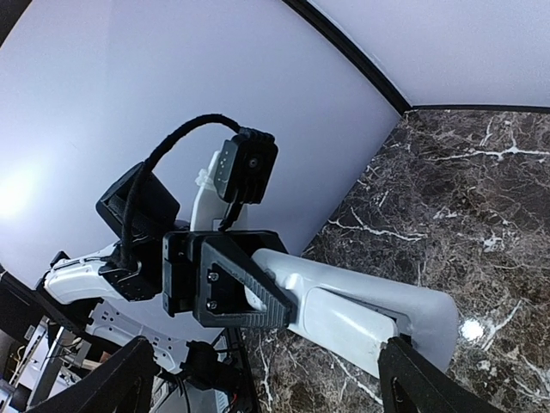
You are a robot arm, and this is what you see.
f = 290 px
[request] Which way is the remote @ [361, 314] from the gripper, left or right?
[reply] Right
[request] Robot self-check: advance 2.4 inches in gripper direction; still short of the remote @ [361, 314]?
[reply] No
